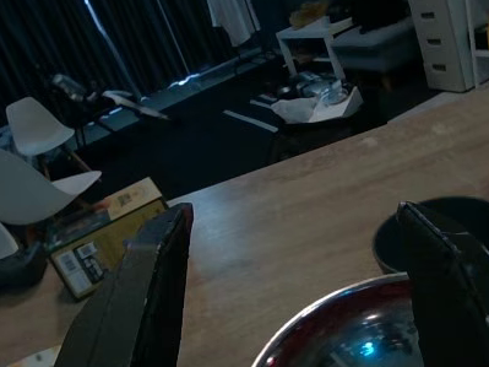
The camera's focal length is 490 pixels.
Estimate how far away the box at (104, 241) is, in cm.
50.1
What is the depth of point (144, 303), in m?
0.072
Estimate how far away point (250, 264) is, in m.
0.471
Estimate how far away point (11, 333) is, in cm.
51.4
